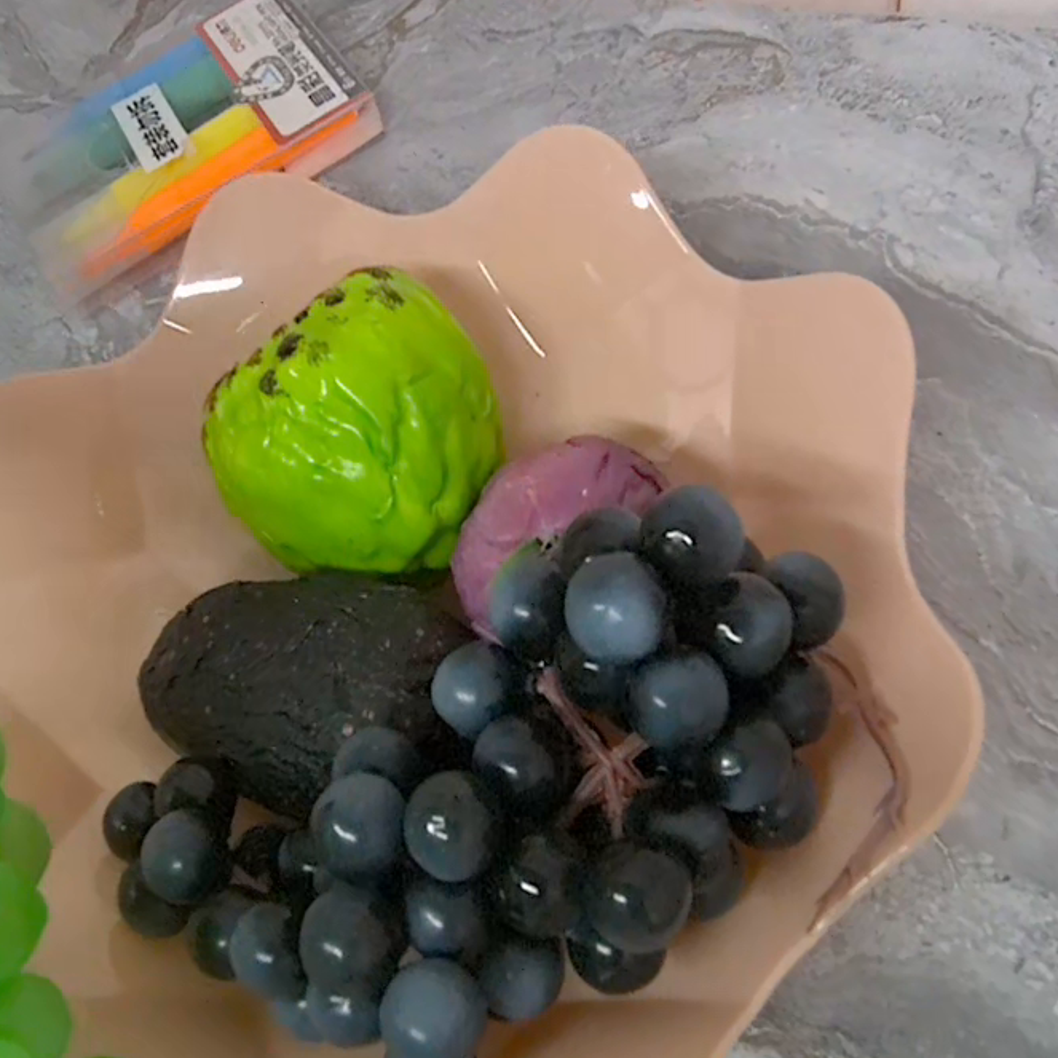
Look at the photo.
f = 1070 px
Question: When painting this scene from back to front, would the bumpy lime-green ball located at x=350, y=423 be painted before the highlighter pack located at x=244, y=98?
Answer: no

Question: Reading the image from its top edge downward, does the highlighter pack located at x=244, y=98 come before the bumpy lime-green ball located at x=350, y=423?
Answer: yes

